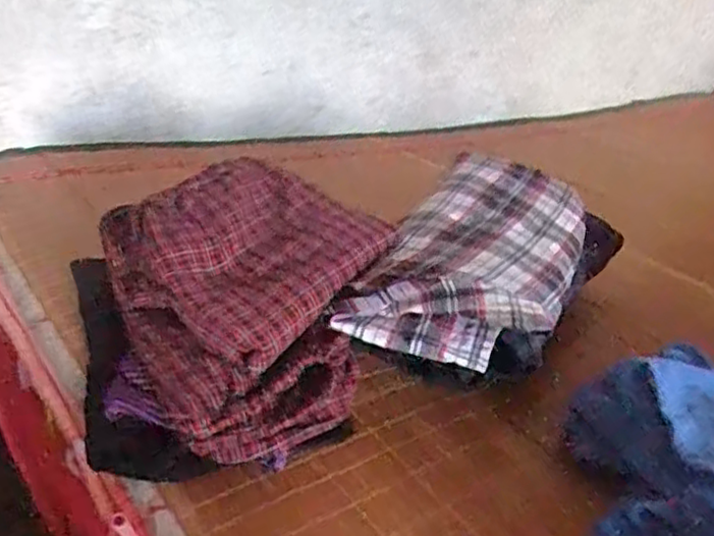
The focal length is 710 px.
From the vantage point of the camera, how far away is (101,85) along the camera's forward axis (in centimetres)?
126.4

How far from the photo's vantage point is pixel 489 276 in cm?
55.2

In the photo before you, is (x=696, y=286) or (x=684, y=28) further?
(x=684, y=28)

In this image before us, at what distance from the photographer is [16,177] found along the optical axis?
106.5cm

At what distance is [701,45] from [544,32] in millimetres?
598

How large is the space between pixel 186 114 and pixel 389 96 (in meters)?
0.41

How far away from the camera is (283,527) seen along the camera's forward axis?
0.47 metres

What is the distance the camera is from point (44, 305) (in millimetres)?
706

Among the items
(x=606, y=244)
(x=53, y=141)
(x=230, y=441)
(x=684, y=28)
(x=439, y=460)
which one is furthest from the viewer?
(x=684, y=28)

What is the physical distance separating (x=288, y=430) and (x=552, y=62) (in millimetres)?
1396

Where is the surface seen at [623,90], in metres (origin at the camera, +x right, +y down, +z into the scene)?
(0.704, -0.469, 1.858)

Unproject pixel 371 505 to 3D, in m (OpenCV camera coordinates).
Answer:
(0.010, 0.165, 0.489)

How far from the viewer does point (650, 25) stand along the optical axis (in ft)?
5.72

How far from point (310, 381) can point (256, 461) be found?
6.7 centimetres

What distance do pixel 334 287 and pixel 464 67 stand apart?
108.5cm

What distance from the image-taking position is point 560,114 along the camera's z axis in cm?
182.6

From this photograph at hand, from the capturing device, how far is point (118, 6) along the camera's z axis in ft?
3.99

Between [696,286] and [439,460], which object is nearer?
[439,460]

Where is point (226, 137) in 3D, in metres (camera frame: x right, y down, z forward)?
(-0.263, -0.264, 1.422)

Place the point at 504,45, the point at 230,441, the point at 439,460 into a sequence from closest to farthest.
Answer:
the point at 230,441 → the point at 439,460 → the point at 504,45

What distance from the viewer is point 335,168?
1.33 m

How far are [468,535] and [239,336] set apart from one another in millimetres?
211

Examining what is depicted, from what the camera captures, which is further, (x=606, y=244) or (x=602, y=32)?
(x=602, y=32)
